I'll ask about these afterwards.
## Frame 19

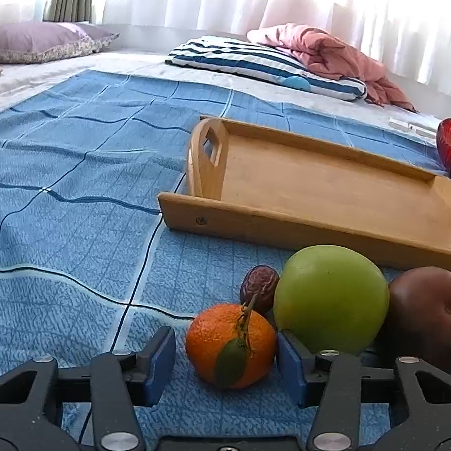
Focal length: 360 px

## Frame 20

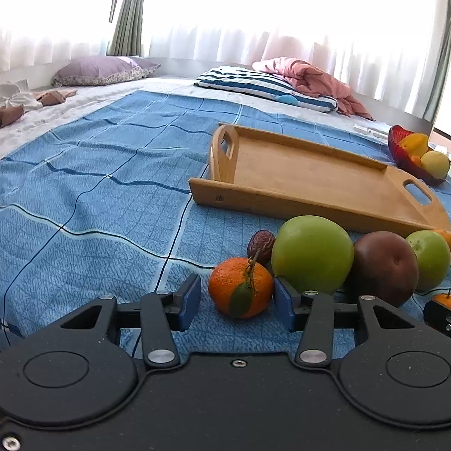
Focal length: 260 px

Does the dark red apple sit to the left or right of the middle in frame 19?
right
